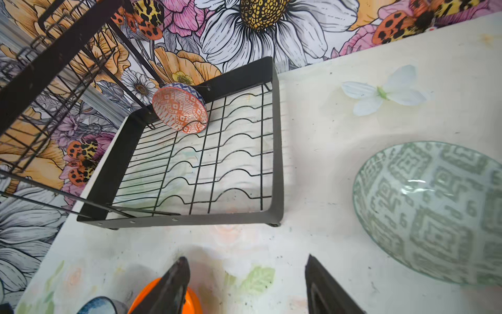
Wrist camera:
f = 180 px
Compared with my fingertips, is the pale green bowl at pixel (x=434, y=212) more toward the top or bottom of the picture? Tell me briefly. The pale green bowl at pixel (x=434, y=212) is nearer the top of the picture than the fingertips.
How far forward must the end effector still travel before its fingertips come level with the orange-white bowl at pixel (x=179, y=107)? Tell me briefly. Approx. 12.7 inches.
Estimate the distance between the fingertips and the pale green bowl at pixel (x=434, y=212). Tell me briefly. 9.2 inches in a straight line.
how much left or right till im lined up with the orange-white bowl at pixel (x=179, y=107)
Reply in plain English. 5.8 inches left to line up with the orange-white bowl at pixel (x=179, y=107).
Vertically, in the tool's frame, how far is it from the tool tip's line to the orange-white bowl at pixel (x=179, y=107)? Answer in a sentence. I'd say 0.8 inches up.
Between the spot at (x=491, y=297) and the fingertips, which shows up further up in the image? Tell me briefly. In the image, the fingertips appear further up.
